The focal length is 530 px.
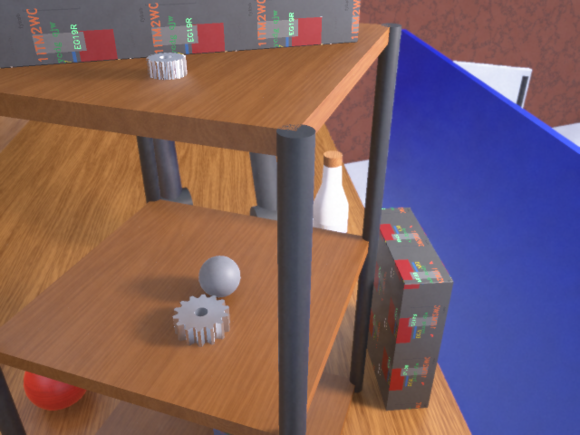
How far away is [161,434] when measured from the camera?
2.125ft

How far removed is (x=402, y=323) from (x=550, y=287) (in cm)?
61.5

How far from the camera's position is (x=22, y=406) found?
2.299ft

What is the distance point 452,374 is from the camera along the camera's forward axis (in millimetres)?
1622

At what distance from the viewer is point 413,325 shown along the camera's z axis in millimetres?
623

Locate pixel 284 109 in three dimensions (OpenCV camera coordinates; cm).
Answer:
(-0.3, -5.8, 28.4)

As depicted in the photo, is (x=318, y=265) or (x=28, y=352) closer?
(x=28, y=352)

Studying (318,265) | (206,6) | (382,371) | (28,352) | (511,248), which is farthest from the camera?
(511,248)

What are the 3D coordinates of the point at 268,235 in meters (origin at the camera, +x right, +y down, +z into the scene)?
(-0.025, 0.020, 0.608)

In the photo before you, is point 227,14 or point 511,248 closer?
point 227,14

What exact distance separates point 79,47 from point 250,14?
123mm

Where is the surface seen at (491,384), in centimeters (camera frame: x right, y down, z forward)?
(52.3, 43.4, 136.7)

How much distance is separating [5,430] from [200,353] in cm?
21.5

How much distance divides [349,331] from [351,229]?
11.95 inches

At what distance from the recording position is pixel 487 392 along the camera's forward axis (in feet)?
4.58

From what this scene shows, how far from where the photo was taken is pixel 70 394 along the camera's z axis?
0.67m

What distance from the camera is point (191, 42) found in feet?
1.25

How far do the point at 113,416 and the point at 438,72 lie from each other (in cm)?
135.3

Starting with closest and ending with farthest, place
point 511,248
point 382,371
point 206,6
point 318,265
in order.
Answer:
1. point 206,6
2. point 318,265
3. point 382,371
4. point 511,248

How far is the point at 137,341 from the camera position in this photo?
1.507 ft

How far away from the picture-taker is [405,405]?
2.280 feet

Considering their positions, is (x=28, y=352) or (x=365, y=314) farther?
(x=365, y=314)

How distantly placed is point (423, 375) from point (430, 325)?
84 millimetres
